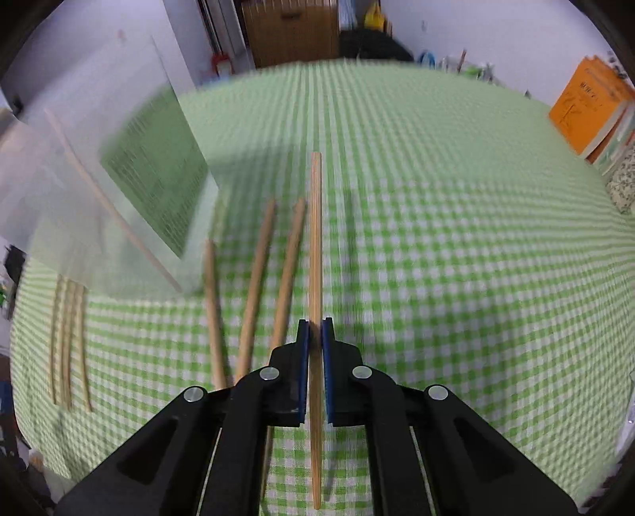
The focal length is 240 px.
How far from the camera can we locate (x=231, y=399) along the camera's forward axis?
65mm

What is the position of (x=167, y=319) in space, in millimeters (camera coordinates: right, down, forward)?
(-119, 45, 168)

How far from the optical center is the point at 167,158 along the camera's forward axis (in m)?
0.13

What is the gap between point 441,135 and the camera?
0.767 ft

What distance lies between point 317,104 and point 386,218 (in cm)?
20.6

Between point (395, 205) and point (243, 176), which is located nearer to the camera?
point (395, 205)

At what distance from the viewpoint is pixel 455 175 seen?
0.20 m

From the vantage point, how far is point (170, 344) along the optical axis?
15.9 cm

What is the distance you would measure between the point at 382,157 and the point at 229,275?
17.9cm

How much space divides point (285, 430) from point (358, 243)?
142 mm

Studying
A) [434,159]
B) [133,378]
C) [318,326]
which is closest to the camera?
[318,326]

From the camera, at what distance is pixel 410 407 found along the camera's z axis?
66mm

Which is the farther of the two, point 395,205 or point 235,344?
point 395,205

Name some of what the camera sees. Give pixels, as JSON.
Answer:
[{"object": "orange book", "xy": [591, 103]}]

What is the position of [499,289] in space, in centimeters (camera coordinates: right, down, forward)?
(14.4, 2.0, 15.1)

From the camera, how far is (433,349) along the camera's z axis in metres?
0.14

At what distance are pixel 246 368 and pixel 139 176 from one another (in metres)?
0.14

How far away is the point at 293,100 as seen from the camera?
0.956ft
